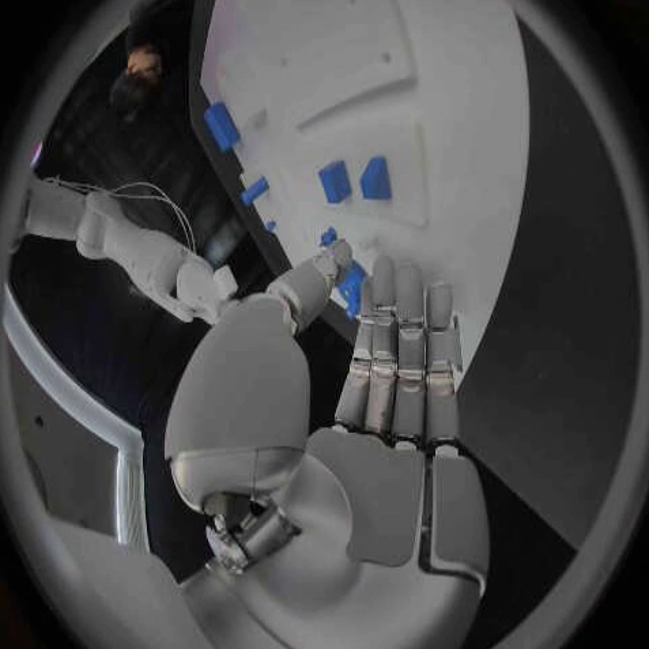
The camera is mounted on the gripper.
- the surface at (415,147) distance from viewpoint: 7 centimetres
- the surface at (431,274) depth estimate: 12 centimetres
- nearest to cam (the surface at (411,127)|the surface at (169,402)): the surface at (411,127)
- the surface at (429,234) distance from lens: 11 centimetres
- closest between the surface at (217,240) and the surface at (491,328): the surface at (491,328)
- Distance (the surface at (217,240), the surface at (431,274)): 141 centimetres
